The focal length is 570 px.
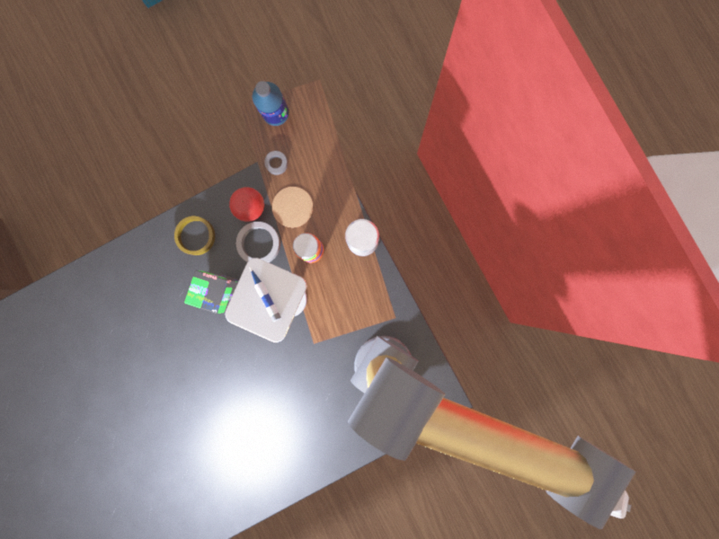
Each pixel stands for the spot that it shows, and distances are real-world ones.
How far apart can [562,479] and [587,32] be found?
201.5cm

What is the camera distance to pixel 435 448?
85.8 cm

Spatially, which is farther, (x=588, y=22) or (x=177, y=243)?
(x=588, y=22)

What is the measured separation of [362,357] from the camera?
4.285ft

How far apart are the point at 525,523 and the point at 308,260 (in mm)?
1607

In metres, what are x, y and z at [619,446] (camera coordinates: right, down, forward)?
(1.029, 0.702, 2.236)

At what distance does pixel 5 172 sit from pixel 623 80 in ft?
8.462

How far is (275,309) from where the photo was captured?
1048 millimetres

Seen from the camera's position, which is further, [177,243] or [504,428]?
[177,243]

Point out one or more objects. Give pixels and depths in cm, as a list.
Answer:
- bottle (270, 103): 124.8 cm
- marker (265, 296): 104.6 cm

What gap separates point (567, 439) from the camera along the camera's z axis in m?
2.242

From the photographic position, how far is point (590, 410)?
224.5 centimetres

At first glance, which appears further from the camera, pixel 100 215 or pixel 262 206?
pixel 100 215

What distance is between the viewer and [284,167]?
1348 millimetres

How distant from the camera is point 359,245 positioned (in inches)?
48.94

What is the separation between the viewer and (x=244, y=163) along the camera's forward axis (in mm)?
2332

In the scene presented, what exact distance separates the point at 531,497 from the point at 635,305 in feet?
4.711

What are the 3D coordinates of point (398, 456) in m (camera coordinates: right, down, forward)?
(0.056, 0.269, 0.812)
